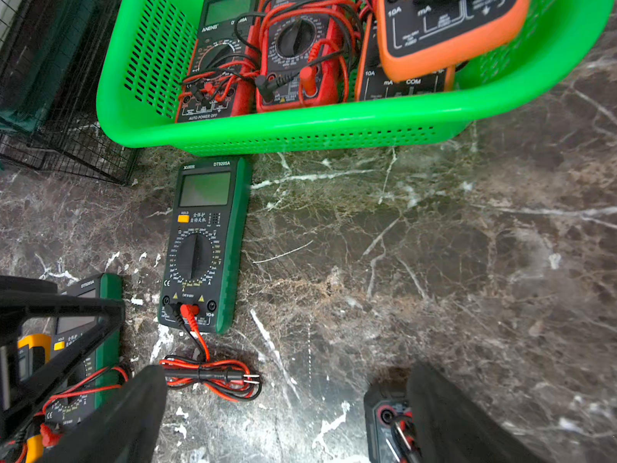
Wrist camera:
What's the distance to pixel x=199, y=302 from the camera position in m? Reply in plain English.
Depth: 0.245 metres.

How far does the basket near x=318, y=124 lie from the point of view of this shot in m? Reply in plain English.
0.168 metres.

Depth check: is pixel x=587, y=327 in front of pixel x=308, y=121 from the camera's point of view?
no

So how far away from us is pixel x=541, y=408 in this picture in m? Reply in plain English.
Close to 0.191 metres.

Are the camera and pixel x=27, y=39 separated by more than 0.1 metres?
yes

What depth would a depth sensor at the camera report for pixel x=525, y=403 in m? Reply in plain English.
About 0.194 metres.

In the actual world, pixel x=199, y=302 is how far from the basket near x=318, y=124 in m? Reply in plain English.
Just about 0.188 metres.

